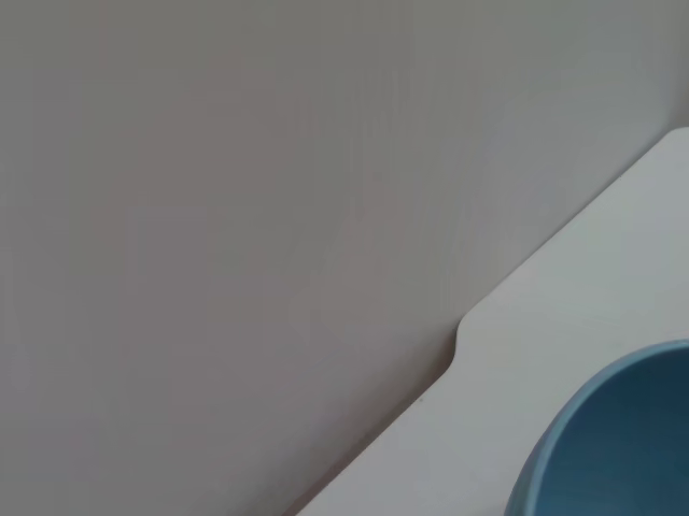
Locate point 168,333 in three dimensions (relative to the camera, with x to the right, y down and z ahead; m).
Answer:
(-0.076, 0.033, 0.295)

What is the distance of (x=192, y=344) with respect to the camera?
307 mm

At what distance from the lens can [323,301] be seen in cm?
36.3

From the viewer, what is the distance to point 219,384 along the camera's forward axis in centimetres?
32.8

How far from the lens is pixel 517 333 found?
461mm

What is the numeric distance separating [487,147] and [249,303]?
0.20 metres

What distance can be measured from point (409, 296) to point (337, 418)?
0.09 m

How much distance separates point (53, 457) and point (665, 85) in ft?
1.96

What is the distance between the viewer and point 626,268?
50.1cm

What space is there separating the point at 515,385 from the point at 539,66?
213 millimetres

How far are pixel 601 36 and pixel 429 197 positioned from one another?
21.1 cm

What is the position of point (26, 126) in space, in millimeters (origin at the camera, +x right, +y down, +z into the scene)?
(-105, -45, 223)

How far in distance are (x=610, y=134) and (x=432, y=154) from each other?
0.25 m

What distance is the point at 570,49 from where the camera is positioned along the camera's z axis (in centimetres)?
46.5

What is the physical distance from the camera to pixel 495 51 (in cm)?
40.0

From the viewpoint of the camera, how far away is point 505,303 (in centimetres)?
48.9

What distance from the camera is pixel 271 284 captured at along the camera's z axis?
1.085ft

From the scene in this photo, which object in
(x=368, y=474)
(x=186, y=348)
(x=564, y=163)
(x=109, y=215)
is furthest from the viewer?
(x=564, y=163)

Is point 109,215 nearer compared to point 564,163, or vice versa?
point 109,215

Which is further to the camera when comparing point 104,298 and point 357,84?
point 357,84

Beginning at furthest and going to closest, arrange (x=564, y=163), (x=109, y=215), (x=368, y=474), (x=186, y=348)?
1. (x=564, y=163)
2. (x=368, y=474)
3. (x=186, y=348)
4. (x=109, y=215)

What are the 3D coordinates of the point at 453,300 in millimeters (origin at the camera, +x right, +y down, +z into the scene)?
(83, 28, 465)

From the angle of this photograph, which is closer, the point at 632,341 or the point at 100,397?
the point at 100,397
